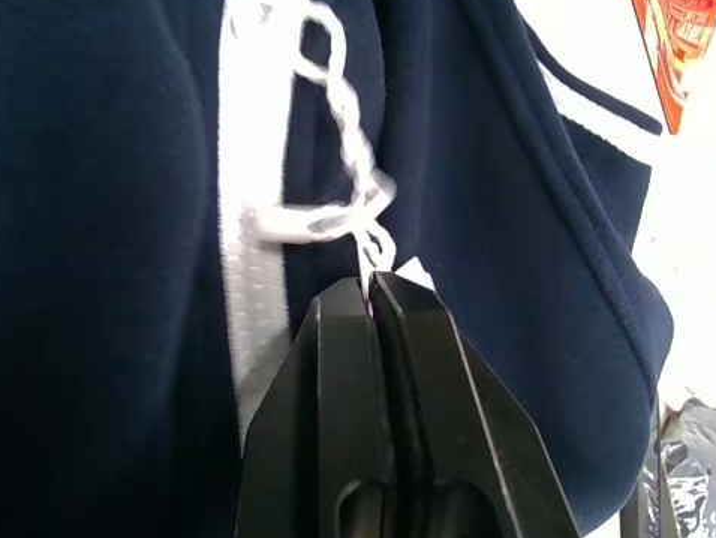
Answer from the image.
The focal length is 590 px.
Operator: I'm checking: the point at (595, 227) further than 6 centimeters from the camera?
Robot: Yes
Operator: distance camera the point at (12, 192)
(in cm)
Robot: 7 centimeters
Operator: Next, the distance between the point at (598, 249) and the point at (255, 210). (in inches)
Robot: 3 inches
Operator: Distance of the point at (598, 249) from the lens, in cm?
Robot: 12 centimeters
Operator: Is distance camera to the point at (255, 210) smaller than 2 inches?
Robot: No
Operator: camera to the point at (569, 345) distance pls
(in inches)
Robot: 5 inches
